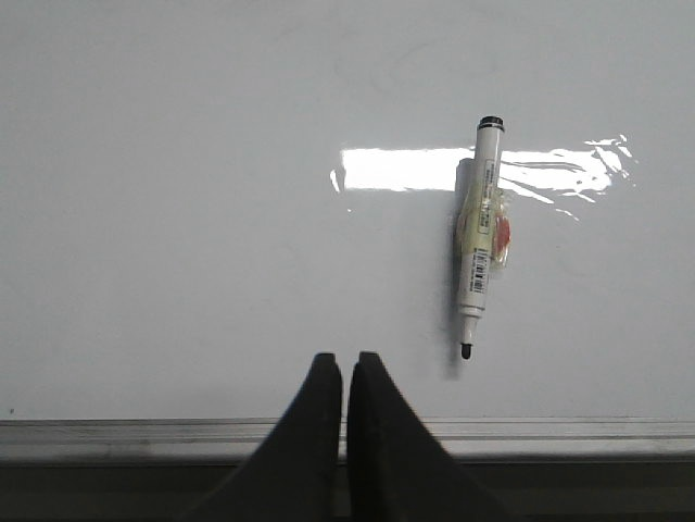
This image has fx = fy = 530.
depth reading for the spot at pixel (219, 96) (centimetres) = 32.0
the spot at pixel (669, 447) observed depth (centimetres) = 28.2
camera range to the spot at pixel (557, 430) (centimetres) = 28.3
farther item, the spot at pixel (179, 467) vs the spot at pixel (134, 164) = spot at pixel (134, 164)
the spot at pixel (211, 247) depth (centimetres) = 29.5
